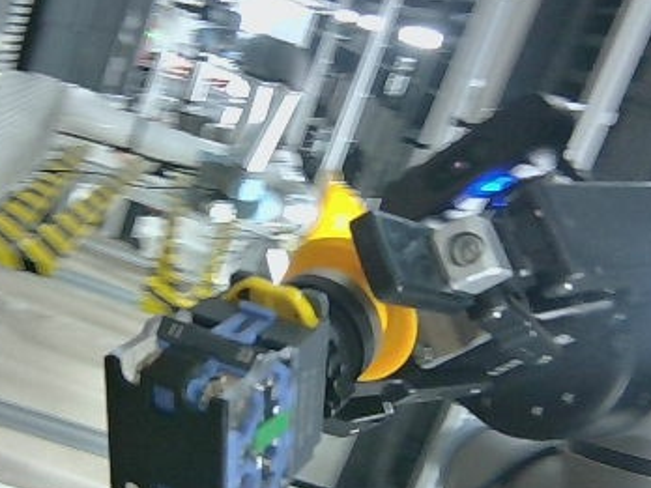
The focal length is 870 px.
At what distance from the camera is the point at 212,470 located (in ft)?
0.81

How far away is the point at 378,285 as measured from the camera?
0.913 feet

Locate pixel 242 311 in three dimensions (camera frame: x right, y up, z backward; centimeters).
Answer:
(-2.8, -2.3, -29.3)

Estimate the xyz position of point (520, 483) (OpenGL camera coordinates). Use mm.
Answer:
(100, -123, -448)

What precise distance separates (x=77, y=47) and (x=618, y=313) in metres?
1.71

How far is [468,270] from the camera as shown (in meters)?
0.28

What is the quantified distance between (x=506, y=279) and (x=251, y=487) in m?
0.11

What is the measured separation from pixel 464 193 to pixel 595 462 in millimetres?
147

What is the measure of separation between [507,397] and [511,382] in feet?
0.03

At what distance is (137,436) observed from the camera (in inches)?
10.18

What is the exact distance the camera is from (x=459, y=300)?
0.974 ft

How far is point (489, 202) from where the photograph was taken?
14.42 inches

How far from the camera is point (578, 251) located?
31.0 cm

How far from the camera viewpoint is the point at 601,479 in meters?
0.41

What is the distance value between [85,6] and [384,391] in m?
1.71

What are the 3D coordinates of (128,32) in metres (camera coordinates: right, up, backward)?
(-0.434, 0.464, -1.894)

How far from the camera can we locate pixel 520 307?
0.32 metres
